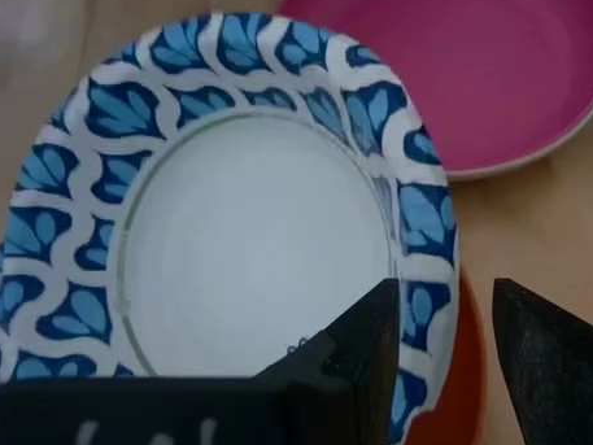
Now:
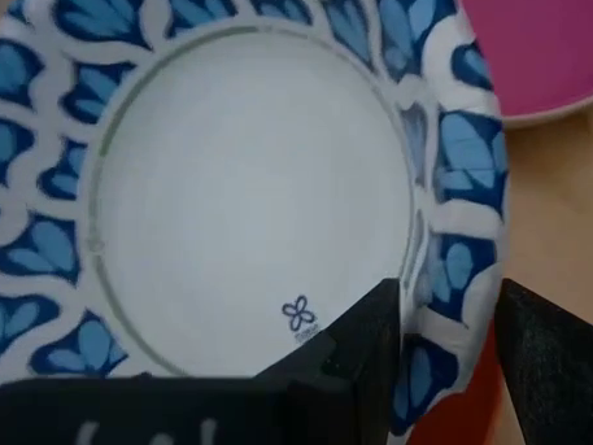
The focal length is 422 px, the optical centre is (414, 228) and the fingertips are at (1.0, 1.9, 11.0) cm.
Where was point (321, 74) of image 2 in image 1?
[309, 149]
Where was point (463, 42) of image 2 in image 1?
[413, 128]
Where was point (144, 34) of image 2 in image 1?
[159, 127]
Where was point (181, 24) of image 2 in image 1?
[188, 116]
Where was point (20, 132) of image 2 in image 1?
[59, 217]
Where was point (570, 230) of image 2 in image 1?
[538, 262]
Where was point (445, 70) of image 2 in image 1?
[399, 152]
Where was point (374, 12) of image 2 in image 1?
[342, 104]
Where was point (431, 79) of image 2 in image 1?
[389, 159]
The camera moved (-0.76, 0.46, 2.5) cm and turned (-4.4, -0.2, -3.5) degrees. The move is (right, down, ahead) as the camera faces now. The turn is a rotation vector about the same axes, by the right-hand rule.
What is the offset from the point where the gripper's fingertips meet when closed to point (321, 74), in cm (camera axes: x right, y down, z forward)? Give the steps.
In image 1: (309, 149)
Lens distortion: small
Corrected for the turn = (309, 149) rotated by (4.4, 0.2, 3.5) degrees = (315, 109)
Disparity in y = 109 - 74 = 35 px
Pixels from centre = 109 - 228 = -119 px
Depth = (focal length · move down - pixels from centre · move ahead) / disparity = (422 · 0.46 - (-119) · 2.5) / 35 = (194.12 - (-297.5)) / 35 = 491.62 / 35 = 14.0 cm
Right of the camera = (x - centre x) · depth / focal length = (321 - 414) · 14.0 / 422 = -3.1 cm
Down from the camera = (y - centre y) · depth / focal length = (74 - 228) · 14.0 / 422 = -5.1 cm
Offset = (right, down, depth) - fingertips = (-3.1, -5.1, 14.0) - (1.0, 1.9, 11.0) = (-4.1, -7.0, 3.0) cm
Between the fingers? no
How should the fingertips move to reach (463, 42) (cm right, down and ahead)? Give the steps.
In image 1: (413, 128)
Lens distortion: small
Corrected for the turn = (413, 128) rotated by (4.4, 0.2, 3.5) degrees = (422, 93)
Disparity in y = 93 - 42 = 51 px
Pixels from centre = 93 - 228 = -135 px
Depth = (focal length · move down - pixels from centre · move ahead) / disparity = (422 · 0.46 - (-135) · 2.5) / 51 = (194.12 - (-337.5)) / 51 = 531.62 / 51 = 10.4 cm
Right of the camera = (x - centre x) · depth / focal length = (463 - 414) · 10.4 / 422 = 1.2 cm
Down from the camera = (y - centre y) · depth / focal length = (42 - 228) · 10.4 / 422 = -4.6 cm
Offset = (right, down, depth) - fingertips = (1.2, -4.6, 10.4) - (1.0, 1.9, 11.0) = (0.2, -6.5, -0.6) cm
Between the fingers? no
